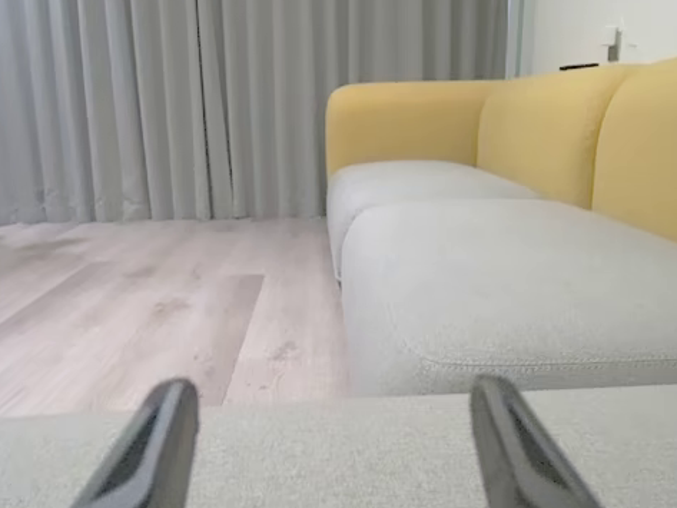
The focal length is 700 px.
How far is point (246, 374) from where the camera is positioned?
154.6cm

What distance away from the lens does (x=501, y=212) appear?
1.378 metres

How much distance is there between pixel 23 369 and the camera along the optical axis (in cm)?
158.5

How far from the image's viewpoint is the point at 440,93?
9.457ft

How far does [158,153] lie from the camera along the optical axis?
3.687 m

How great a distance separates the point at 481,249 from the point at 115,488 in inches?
39.51

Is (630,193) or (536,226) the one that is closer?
(536,226)

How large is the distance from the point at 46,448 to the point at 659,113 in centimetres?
131.8

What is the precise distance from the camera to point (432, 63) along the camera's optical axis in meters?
3.677

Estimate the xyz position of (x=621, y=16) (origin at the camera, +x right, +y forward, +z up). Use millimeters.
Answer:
(889, 2301, 741)

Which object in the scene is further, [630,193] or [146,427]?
[630,193]

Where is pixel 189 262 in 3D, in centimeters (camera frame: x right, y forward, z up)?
(-56.4, 266.2, -3.5)

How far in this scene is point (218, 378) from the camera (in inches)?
59.62

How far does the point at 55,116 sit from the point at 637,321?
346.8cm

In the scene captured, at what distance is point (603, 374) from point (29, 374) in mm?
1320

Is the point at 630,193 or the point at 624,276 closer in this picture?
the point at 624,276

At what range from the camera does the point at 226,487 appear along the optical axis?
0.369 metres

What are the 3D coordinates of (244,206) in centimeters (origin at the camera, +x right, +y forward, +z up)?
(-49.9, 374.9, 24.3)

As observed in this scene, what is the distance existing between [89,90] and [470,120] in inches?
76.90

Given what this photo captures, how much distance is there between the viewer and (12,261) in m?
2.755

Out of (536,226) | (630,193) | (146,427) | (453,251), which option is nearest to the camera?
(146,427)

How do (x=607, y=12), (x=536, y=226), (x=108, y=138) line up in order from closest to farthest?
(x=536, y=226) < (x=607, y=12) < (x=108, y=138)

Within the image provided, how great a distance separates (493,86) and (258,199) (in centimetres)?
139.5
